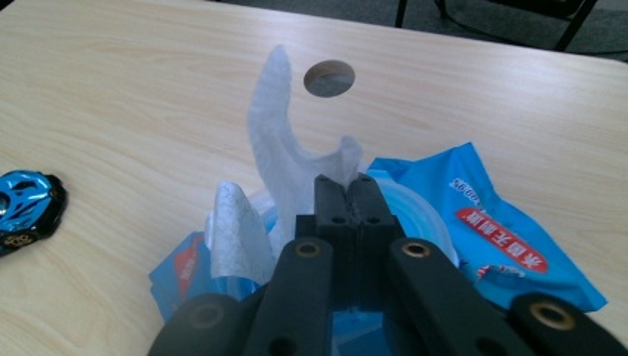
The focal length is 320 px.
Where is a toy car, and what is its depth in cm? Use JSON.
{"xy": [33, 196], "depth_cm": 27.0}
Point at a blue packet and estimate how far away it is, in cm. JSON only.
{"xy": [516, 263], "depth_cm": 16.1}
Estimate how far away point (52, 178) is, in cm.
28.8
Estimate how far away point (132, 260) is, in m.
0.249
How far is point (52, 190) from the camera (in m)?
0.275
